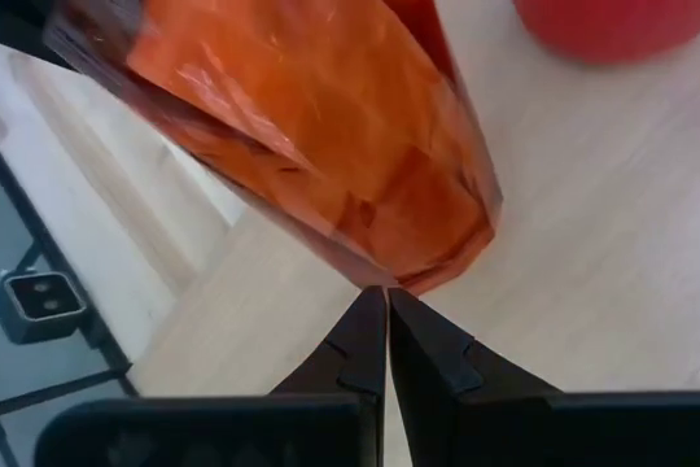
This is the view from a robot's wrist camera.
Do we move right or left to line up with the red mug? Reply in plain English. Right, judging by the image.
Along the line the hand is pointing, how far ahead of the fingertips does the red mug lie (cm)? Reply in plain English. 6.8 cm more.
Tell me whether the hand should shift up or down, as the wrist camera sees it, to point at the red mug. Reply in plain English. Direction: up.
